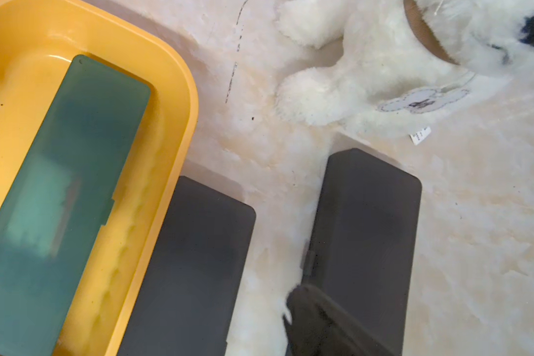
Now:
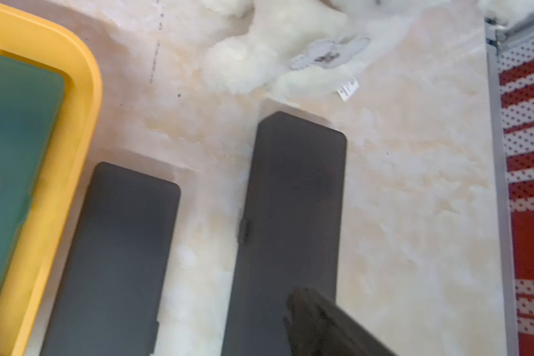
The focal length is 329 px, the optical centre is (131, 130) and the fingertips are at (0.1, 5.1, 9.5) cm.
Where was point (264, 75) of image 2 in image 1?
[346, 111]
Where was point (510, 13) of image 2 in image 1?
out of view
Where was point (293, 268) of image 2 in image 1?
[362, 308]
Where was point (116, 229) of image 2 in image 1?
[189, 243]
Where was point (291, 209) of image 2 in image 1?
[362, 248]
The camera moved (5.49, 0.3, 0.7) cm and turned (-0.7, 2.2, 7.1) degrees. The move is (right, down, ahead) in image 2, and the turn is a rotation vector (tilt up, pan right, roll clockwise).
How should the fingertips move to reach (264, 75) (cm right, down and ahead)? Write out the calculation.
In image 1: (346, 111)
Lens distortion: small
With the camera's turn undone = (346, 111) rotated by (0.7, -2.2, -7.1) degrees = (325, 82)
Disparity in x = 325 − 264 = 61 px
Pixels from centre = 325 − 131 = 194 px
Depth = (focal length × move right − pixels from centre × move ahead) ÷ disparity = (329 × 5.49 − 194 × 0.7) ÷ 61 = (1806.21 − 135.8) ÷ 61 = 1670.41 ÷ 61 = 27.4 cm
Right of the camera ≈ 11.0 cm
Down from the camera ≈ -4.2 cm
From the fingertips = (right, down, depth) − fingertips = (11.0, -4.2, 27.4) − (0.1, 5.1, 9.5) = (10.9, -9.3, 17.9) cm
Is that point where the fingertips would close? no
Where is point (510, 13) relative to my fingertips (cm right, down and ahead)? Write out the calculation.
In image 1: out of view, so can't triangulate
Depth ≈ 16.3 cm
Right of the camera ≈ 18.9 cm
Down from the camera ≈ -5.4 cm
From the fingertips = (right, down, depth) − fingertips = (18.9, -5.4, 16.3) − (0.1, 5.1, 9.5) = (18.8, -10.5, 6.8) cm
Is that point where the fingertips would close? no
